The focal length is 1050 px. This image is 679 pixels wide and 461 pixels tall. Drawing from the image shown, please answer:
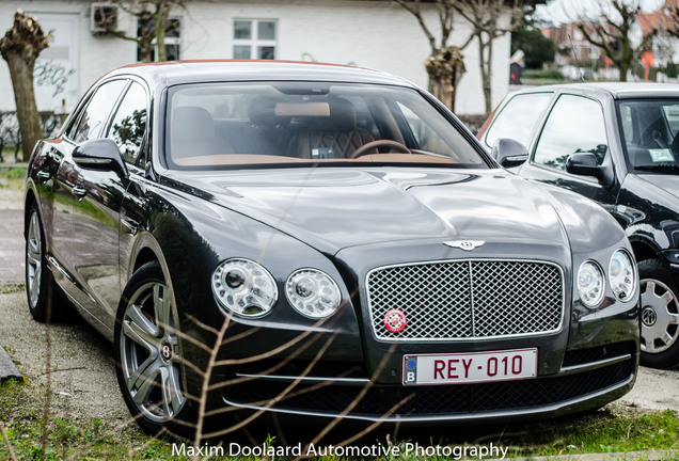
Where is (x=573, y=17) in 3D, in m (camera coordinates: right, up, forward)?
(6.13, 5.57, 27.47)

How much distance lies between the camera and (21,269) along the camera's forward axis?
8.98 meters

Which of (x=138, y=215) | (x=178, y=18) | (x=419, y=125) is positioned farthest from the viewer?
(x=178, y=18)

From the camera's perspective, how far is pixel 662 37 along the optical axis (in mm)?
27734

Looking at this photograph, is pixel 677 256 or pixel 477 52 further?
pixel 477 52

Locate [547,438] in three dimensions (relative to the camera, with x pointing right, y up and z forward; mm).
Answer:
(881, -881, 4453)

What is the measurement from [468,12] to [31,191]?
21231mm

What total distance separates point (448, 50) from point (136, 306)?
1397 centimetres

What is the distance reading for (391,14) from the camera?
1064 inches

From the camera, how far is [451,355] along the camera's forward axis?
388cm

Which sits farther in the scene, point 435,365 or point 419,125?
point 419,125

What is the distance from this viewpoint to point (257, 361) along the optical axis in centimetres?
383

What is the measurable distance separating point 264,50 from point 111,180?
21.6 m

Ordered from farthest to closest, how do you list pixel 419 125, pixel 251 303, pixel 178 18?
pixel 178 18 → pixel 419 125 → pixel 251 303

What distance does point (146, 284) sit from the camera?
14.4 feet

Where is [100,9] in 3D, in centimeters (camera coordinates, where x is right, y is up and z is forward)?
(-558, 518, 2456)

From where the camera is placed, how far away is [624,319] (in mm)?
4355

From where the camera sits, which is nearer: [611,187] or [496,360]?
[496,360]

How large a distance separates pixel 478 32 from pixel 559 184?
17925mm

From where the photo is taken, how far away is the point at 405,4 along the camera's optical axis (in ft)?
83.8

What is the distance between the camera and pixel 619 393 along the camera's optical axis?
4.41 meters

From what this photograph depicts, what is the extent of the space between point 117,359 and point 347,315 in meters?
1.27

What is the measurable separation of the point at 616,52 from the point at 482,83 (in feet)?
15.2
